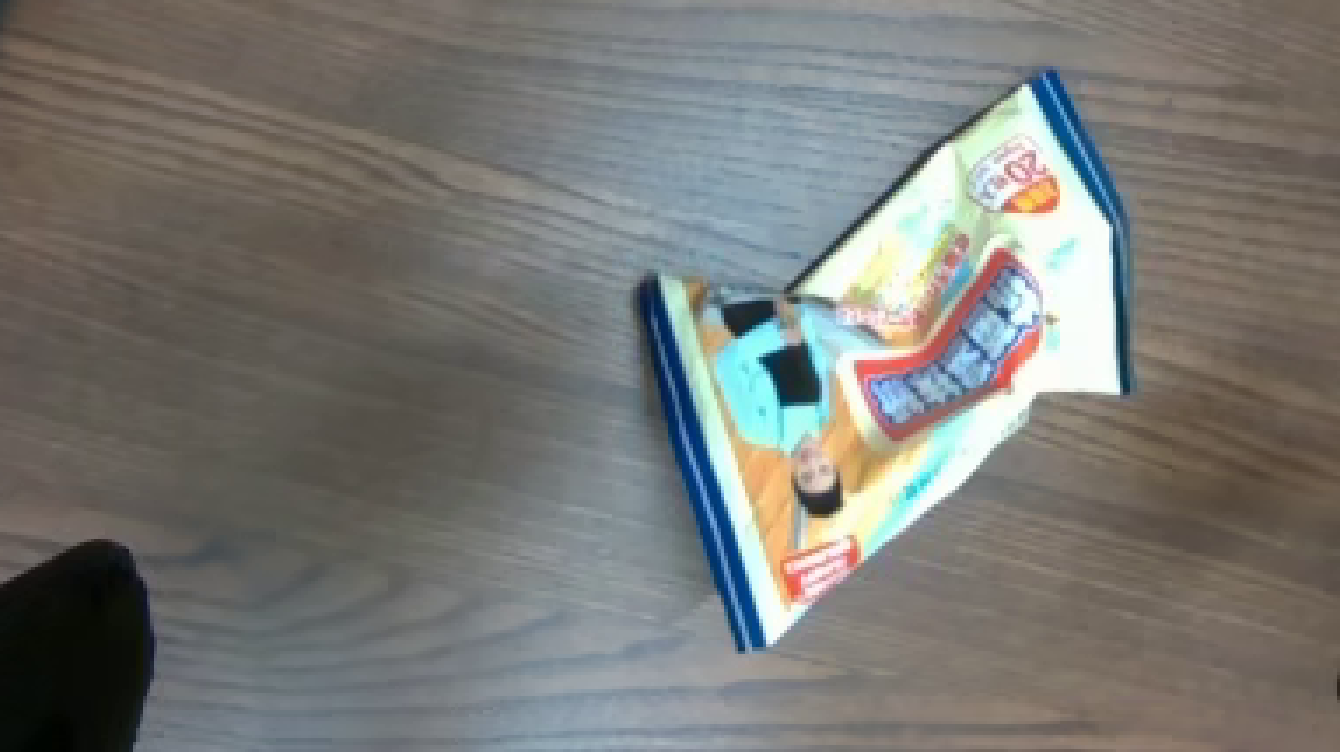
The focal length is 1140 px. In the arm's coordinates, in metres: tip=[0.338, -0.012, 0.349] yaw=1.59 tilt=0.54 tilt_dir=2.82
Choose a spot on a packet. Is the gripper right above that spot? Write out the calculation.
Packet: at (851, 382)
Where the gripper would land: (547, 341)
Error right in the picture ~ 0.108 m
Error up in the picture ~ -0.012 m
Picture right, in the arm's axes = (cos(yaw), sin(yaw)) = (cos(1.59), sin(1.59)) = (-0.019, 1.000)
Picture up, in the arm's axes = (-sin(yaw), cos(yaw)) = (-1.000, -0.019)
Move = error right * picture right + error up * picture up = 0.108 * (-0.019, 1.000) + (-0.012) * (-1.000, -0.019) = (0.010, 0.108) m
Goal = tip + move = (0.338, -0.012) + (0.010, 0.108) = (0.348, 0.096) m
Length of the move = sqrt(0.010**2 + 0.108**2) = 0.108 m
Lined up (within 0.02 m)? 0.108 >= 0.02, so no
